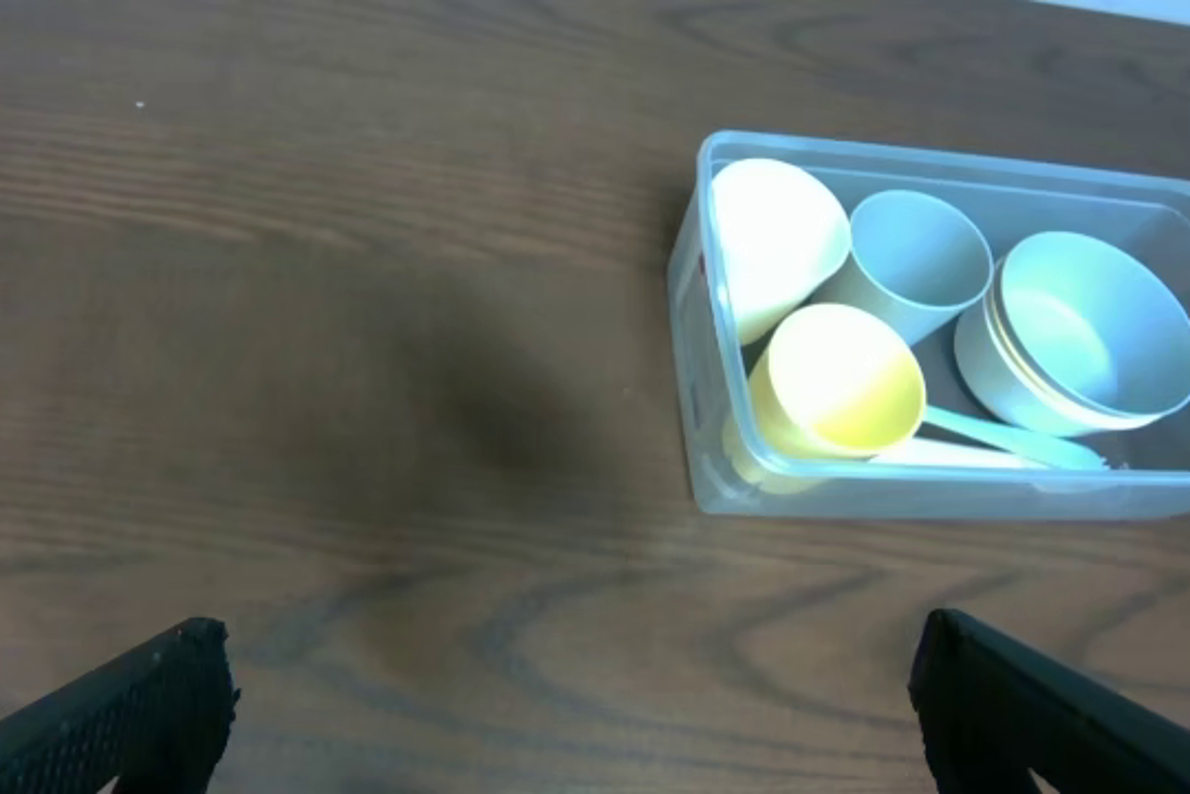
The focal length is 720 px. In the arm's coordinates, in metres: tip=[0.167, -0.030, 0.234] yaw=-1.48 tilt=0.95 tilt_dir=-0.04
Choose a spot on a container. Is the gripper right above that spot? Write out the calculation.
Container: at (1034, 195)
Spot straight below the gripper: (450, 731)
Error right in the image: about 0.299 m
Error up in the image: about 0.276 m
Image right, in the arm's axes = (cos(yaw), sin(yaw)) = (cos(-1.48), sin(-1.48)) = (0.091, -0.996)
Image up, in the arm's axes = (-sin(yaw), cos(yaw)) = (0.996, 0.091)
Move = error right * image right + error up * image up = 0.299 * (0.091, -0.996) + 0.276 * (0.996, 0.091) = (0.302, -0.273) m
Target = tip + move = (0.167, -0.030) + (0.302, -0.273) = (0.469, -0.303) m
Length of the move = sqrt(0.302^2 + (-0.273)^2) = 0.407 m
Lined up (within 0.02 m)? 0.407 >= 0.02, so no
